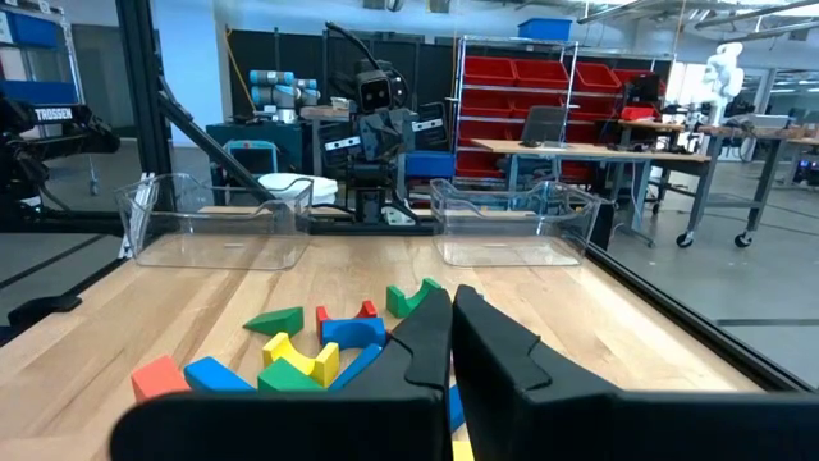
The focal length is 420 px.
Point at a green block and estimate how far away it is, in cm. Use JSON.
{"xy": [269, 324], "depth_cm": 43.1}
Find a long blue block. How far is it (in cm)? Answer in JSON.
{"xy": [351, 332], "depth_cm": 41.3}
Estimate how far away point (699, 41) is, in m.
4.567
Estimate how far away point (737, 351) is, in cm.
41.1
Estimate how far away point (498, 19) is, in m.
4.435
